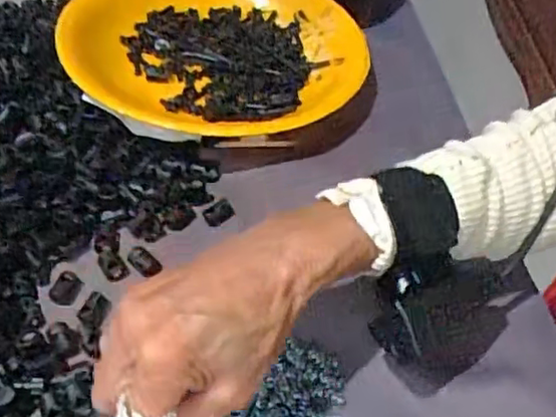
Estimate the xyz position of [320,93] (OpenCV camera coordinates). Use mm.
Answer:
(33, -90, 518)

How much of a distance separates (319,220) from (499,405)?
5.73 inches

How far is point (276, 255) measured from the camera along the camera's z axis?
0.30 m

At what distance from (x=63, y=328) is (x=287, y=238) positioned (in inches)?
6.40

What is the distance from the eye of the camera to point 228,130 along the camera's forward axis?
1.481ft

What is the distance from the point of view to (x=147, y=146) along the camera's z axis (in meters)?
0.48

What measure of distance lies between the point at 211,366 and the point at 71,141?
0.26 m

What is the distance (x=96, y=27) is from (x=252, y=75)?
13.0 cm

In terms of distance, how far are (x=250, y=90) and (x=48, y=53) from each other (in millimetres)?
166

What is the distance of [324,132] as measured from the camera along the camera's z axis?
0.50m

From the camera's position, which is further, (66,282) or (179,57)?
(179,57)

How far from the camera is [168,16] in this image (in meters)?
0.58

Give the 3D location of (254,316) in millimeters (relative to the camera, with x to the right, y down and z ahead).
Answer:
(-11, 47, 281)

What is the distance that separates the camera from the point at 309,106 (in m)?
0.50

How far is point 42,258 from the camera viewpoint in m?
0.41

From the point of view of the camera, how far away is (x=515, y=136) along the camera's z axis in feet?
1.14

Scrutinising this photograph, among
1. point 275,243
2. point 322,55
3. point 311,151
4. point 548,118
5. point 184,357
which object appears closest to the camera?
point 184,357

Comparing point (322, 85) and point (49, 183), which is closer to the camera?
point (49, 183)

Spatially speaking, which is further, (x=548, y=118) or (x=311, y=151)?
(x=311, y=151)

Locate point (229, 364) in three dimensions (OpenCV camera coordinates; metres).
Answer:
(-0.021, 0.067, 0.276)

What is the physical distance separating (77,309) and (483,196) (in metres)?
0.24

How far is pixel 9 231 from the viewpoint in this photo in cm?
40.3

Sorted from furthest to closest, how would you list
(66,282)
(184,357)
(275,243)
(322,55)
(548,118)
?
(322,55)
(66,282)
(548,118)
(275,243)
(184,357)
